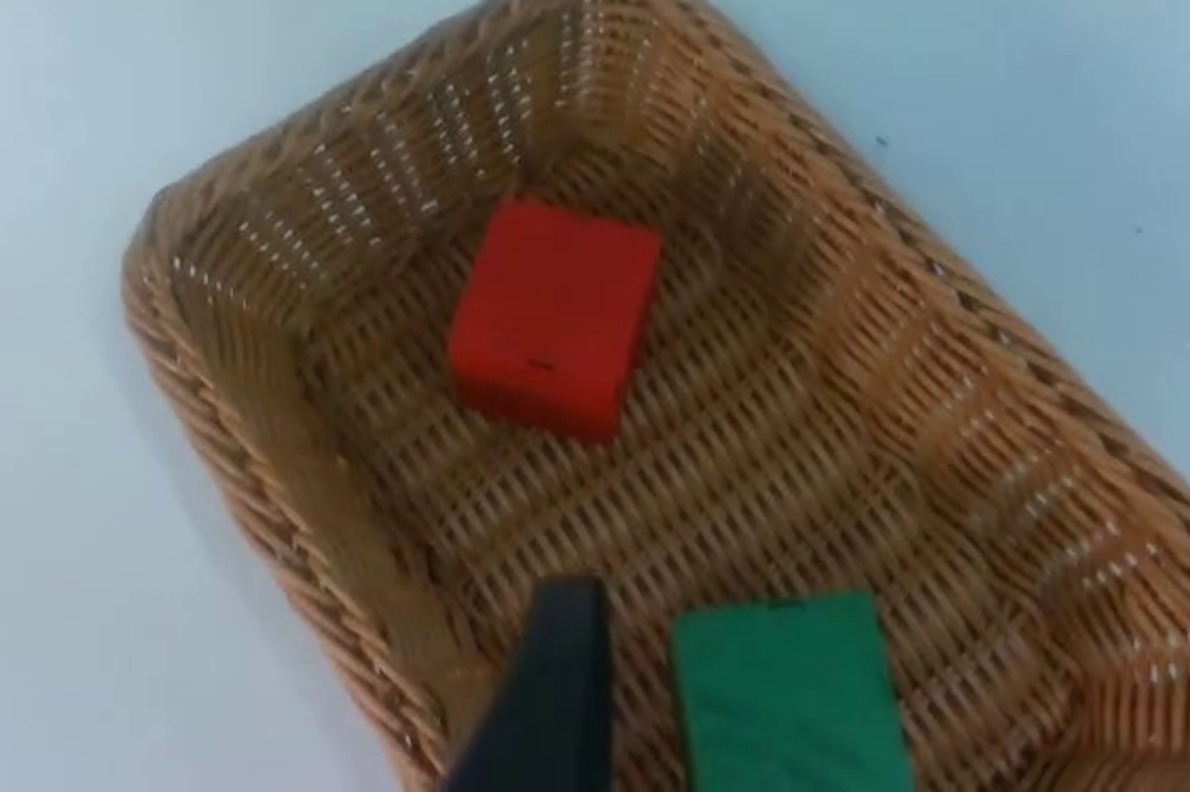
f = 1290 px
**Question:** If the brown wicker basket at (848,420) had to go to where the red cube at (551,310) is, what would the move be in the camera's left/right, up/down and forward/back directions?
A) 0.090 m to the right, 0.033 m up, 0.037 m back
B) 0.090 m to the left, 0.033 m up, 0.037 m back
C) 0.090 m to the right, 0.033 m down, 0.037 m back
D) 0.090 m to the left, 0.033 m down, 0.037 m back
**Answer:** B)

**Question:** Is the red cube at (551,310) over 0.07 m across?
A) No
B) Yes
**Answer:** A)

